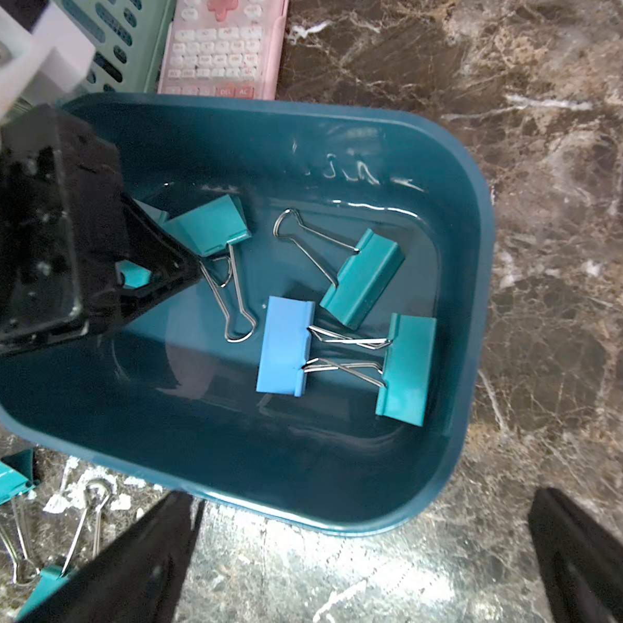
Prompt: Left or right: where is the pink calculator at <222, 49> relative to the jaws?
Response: Left.

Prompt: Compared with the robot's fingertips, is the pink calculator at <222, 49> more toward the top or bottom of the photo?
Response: The pink calculator at <222, 49> is nearer the top of the photo than the robot's fingertips.

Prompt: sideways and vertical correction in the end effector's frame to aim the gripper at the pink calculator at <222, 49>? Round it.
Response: Move 9 centimeters to the left and 13 centimeters up.

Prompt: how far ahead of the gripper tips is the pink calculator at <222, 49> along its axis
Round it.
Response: 21 centimeters along the approach axis.

